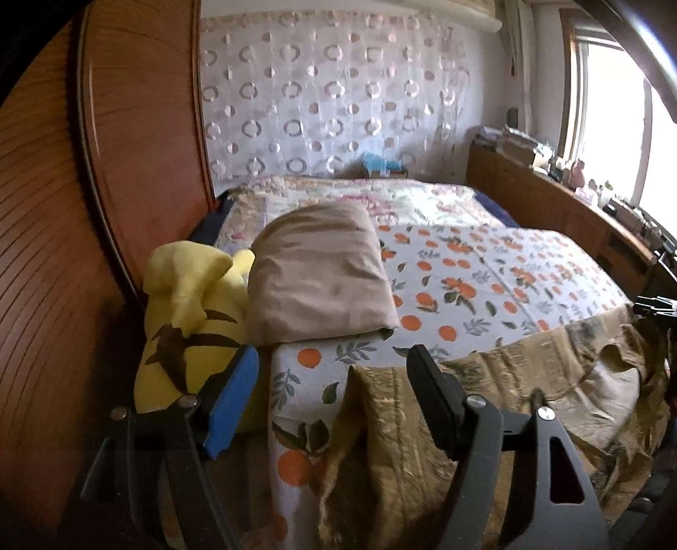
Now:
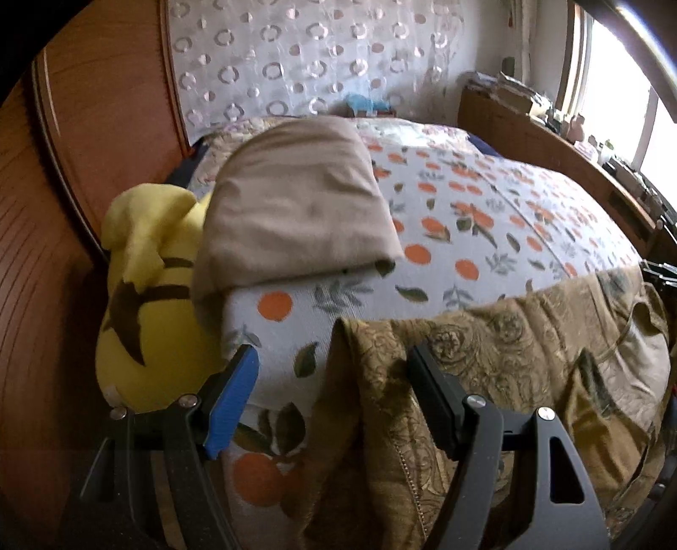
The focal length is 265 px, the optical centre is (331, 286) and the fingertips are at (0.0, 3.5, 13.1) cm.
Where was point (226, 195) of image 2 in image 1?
[271, 272]
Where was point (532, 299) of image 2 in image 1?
[494, 353]
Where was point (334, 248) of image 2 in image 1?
[351, 320]
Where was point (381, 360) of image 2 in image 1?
[377, 388]
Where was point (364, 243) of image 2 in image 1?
[372, 317]
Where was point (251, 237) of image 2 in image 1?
[292, 309]
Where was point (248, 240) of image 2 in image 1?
[290, 311]
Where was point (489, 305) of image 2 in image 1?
[459, 358]
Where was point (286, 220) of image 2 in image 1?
[317, 297]
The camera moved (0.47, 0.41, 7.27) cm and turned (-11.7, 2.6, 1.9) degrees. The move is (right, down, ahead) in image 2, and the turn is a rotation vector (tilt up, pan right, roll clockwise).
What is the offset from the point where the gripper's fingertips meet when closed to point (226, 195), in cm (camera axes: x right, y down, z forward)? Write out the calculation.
In image 1: (271, 272)
Lens distortion: too large to triangulate
Depth by eye: about 18.1 cm
Right of the camera: about -8.0 cm
Down from the camera: about -7.0 cm
Offset = (right, down, depth) - fingertips = (-8.0, -7.0, 18.1) - (0.0, 3.5, 13.1) = (-8.0, -10.5, 5.0) cm
Would the fingertips close on that exact spot? no
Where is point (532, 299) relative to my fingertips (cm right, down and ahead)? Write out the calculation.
In image 1: (494, 353)
Lens distortion: too large to triangulate
Depth by eye: about 13.8 cm
Right of the camera: about 13.3 cm
Down from the camera: about 0.9 cm
Offset = (right, down, depth) - fingertips = (13.3, 0.9, 13.8) - (0.0, 3.5, 13.1) = (13.3, -2.6, 0.7) cm
Would the fingertips close on that exact spot? no
